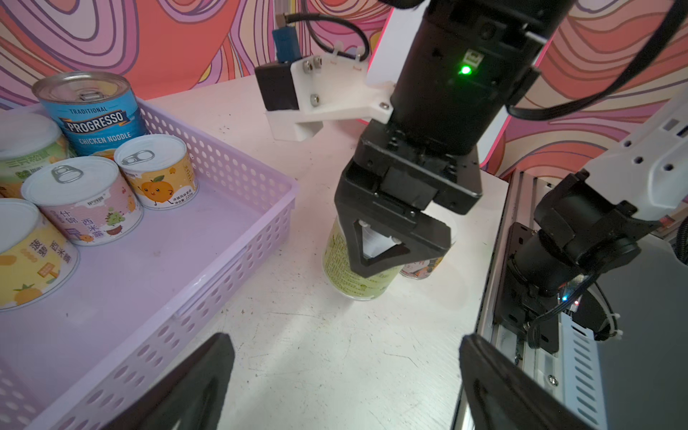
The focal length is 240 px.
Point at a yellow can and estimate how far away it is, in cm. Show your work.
Location: (151, 158)
Edges: (144, 136), (168, 208)
Size in pixels = √((168 - 144)² + (208 - 136)²) = 76 px
True size ≈ 9.3 cm
Distance from the camera = focal length × true size / size in pixels = 240 × 9.3 / 76 = 29.4 cm
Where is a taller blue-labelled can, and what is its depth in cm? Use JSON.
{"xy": [89, 100], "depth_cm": 26.6}
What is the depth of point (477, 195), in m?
0.119
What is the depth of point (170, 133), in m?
0.337
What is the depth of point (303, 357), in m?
0.234
